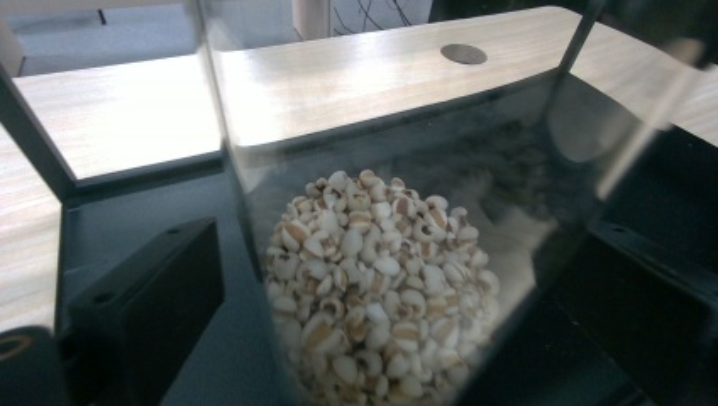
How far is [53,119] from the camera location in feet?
0.934

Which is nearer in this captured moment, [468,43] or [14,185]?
[14,185]

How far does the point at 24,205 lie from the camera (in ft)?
0.708

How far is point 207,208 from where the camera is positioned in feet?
0.682

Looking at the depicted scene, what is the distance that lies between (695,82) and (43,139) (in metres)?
0.574

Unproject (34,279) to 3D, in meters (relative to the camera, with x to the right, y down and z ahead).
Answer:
(-0.161, 0.038, 0.181)

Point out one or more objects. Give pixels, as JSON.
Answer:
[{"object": "grain jar", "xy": [385, 279]}]

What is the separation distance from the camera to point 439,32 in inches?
17.84

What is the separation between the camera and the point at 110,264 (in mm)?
178

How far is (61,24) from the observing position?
1817mm

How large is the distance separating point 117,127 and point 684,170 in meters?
0.419

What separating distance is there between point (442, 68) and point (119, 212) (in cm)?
31.9

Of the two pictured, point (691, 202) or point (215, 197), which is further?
point (691, 202)

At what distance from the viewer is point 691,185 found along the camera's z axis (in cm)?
25.0

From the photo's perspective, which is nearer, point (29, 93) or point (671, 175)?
point (671, 175)

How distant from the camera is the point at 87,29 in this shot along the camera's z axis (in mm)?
1793

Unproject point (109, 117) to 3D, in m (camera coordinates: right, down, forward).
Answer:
(-0.199, -0.068, 0.290)

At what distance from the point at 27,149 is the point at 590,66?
499mm
